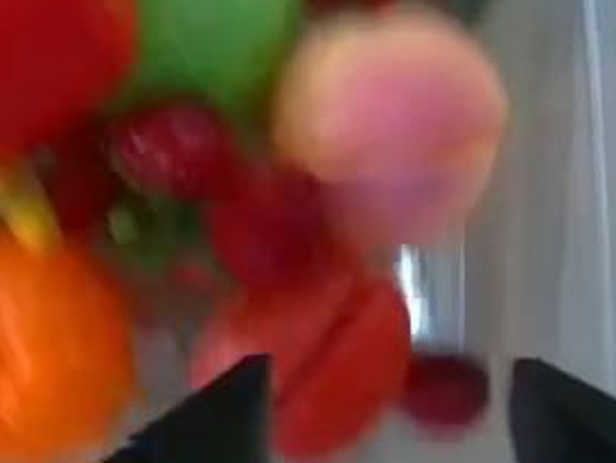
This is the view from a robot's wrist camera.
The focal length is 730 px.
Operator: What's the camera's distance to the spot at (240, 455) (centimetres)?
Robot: 8.1
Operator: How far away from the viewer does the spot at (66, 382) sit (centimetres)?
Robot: 14.5
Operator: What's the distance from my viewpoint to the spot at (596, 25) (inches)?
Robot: 7.8
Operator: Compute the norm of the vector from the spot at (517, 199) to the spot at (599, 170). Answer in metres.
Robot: 0.024
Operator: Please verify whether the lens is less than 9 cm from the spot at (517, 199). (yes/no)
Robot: No
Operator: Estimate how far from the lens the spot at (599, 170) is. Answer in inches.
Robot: 7.6
